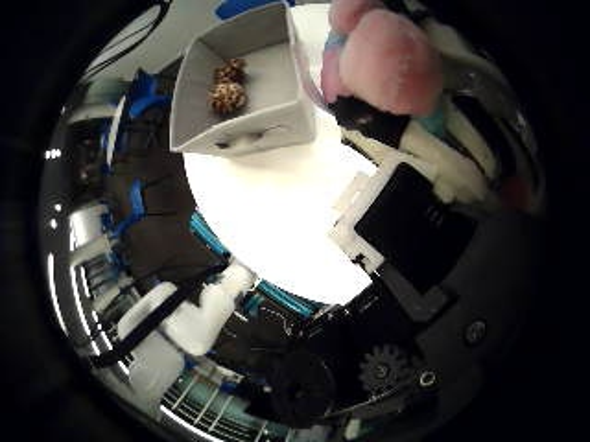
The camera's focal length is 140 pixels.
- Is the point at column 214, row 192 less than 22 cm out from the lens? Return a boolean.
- false
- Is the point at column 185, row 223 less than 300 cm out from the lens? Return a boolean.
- true
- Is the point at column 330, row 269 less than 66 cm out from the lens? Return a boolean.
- true
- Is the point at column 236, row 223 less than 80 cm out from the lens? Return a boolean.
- true
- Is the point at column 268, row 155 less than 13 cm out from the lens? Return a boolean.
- false
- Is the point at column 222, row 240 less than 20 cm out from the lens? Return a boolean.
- false
